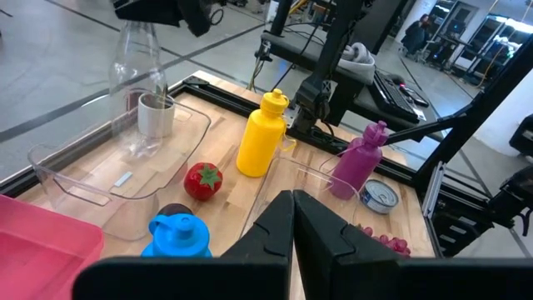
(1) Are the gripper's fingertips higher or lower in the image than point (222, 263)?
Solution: The gripper's fingertips are higher in the image.
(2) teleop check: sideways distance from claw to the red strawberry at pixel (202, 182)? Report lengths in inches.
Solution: To line the gripper up with the red strawberry at pixel (202, 182), it needs to move 4.9 inches left.
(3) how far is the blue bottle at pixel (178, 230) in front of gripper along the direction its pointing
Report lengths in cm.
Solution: The approach depth from the fingertips to the blue bottle at pixel (178, 230) is about 8.9 centimetres.
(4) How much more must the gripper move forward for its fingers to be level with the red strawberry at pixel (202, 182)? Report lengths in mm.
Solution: The approach-axis offset between the TCP and the red strawberry at pixel (202, 182) is 321 millimetres.
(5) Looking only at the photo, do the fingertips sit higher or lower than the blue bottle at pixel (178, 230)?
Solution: The fingertips are higher in the photo.
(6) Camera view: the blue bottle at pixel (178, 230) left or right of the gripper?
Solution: In the photo, the blue bottle at pixel (178, 230) is found to the left of the gripper.
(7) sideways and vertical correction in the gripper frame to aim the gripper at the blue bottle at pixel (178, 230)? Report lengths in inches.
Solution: Aligning the claw with the blue bottle at pixel (178, 230) in the tool frame takes 3.3 inches left and 3.1 inches down.
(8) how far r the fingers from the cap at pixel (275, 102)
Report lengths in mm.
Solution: The gap from the gripper tips to the cap at pixel (275, 102) is around 407 millimetres.
